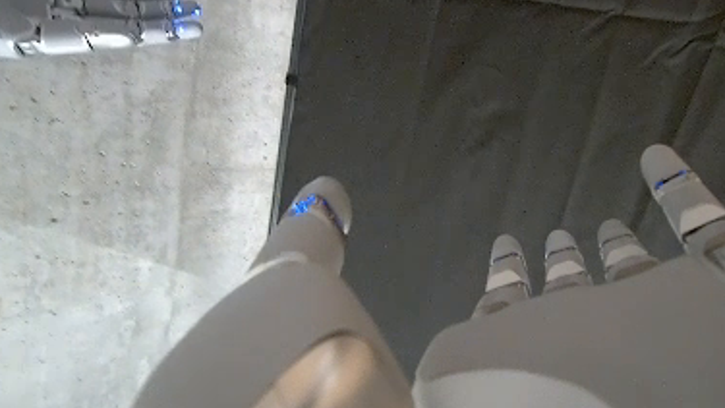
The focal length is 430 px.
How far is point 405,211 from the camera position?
0.756 meters

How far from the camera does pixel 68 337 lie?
1.024m

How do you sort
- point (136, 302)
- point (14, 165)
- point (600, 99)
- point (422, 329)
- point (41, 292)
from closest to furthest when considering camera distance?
point (600, 99), point (422, 329), point (14, 165), point (41, 292), point (136, 302)

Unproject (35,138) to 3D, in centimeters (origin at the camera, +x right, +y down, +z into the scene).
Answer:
(-54.9, -10.7, 85.1)

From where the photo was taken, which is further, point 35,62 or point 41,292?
point 41,292

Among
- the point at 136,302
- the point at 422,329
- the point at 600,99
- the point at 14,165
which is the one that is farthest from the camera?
the point at 136,302

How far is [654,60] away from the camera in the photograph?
0.440m

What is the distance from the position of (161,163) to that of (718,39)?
99.5 centimetres

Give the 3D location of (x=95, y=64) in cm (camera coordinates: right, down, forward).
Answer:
(-46.3, -23.1, 85.8)

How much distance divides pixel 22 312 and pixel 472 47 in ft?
3.139

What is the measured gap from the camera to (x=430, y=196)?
708 mm

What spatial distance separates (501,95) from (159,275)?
0.878 metres

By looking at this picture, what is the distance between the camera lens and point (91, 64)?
2.798 feet

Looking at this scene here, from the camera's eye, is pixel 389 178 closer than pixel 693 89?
No

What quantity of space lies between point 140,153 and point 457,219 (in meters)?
0.670

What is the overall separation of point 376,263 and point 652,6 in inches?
22.87

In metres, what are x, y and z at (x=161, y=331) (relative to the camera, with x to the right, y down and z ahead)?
(-0.470, 0.283, 1.153)

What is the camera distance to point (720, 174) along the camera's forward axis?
1.311 feet

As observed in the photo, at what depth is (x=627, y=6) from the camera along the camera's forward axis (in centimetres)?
45.7

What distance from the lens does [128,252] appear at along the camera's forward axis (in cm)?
102.9

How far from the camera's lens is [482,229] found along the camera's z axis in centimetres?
63.3

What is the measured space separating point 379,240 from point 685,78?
54.1 cm

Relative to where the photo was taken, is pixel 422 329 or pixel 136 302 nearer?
pixel 422 329
